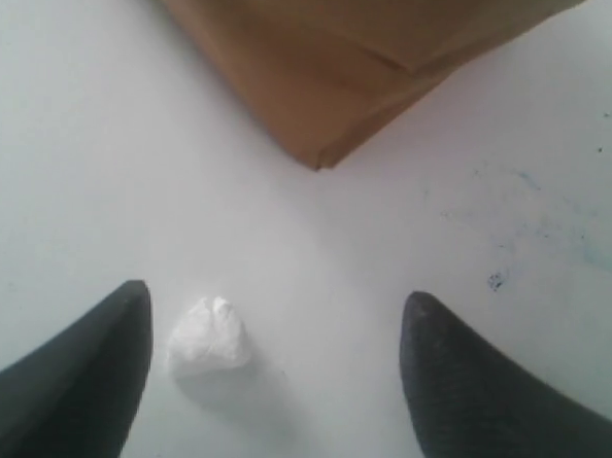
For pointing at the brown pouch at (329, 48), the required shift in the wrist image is up.
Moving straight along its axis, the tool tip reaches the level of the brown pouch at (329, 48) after 25 mm.
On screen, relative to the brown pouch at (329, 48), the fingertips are lower.
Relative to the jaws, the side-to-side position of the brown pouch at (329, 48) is 12 mm to the right.
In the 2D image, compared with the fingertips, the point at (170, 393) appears lower.
